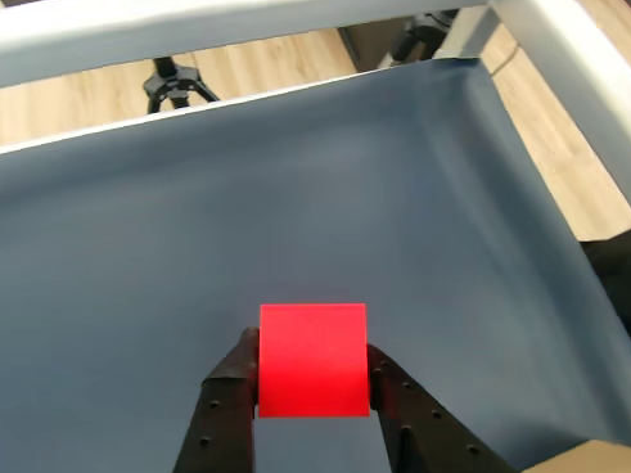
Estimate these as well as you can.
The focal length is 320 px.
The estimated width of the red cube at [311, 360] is thirty-nine millimetres.
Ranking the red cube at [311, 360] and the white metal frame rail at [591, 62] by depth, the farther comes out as the white metal frame rail.
